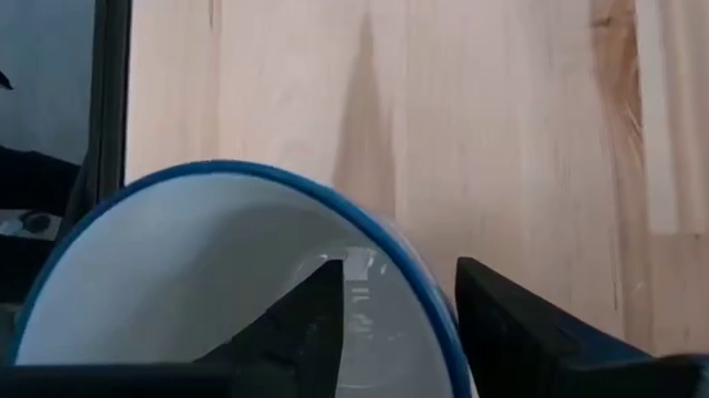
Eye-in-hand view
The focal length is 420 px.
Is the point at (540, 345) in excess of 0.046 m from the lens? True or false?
True

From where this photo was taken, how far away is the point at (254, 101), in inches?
7.5 in

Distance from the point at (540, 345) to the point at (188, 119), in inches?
7.2 in

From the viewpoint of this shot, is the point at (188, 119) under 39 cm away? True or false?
True

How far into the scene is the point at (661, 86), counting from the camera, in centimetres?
15.1 cm

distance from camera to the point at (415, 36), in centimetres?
17.5 cm

